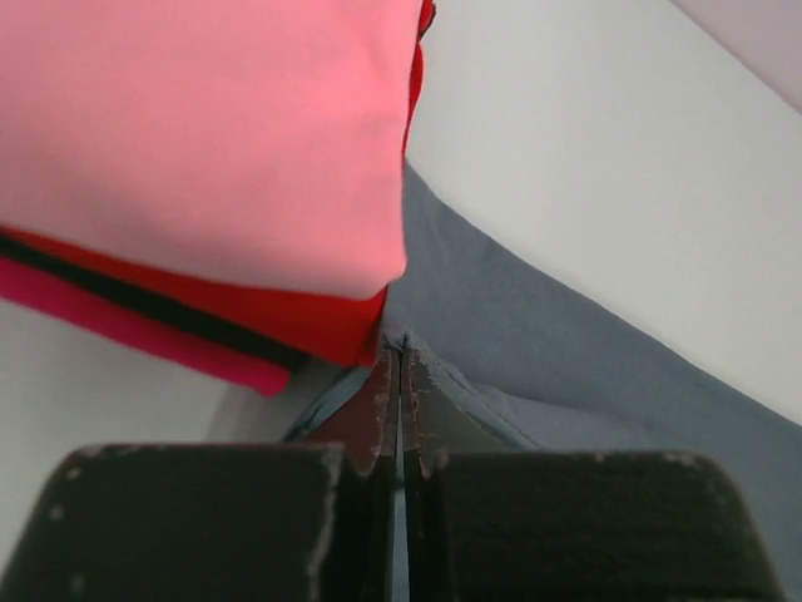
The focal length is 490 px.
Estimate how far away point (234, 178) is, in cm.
12.0
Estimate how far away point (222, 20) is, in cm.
12.4
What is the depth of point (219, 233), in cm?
12.0
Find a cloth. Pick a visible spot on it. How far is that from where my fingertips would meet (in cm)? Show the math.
Where the fingertips would meet: at (394, 358), depth ≈ 14.9 cm
Cloth: at (29, 287), depth ≈ 15.0 cm
Ahead = object depth − fingertip depth = 15.0 − 14.9 = 0.1 cm
Right of the fingertips ≈ -11.1 cm
Down from the fingertips ≈ -2.1 cm
Total distance = √(ahead² + right² + down²) = √(0.1² + (-11.1)² + (-2.1)²) = 11.3 cm
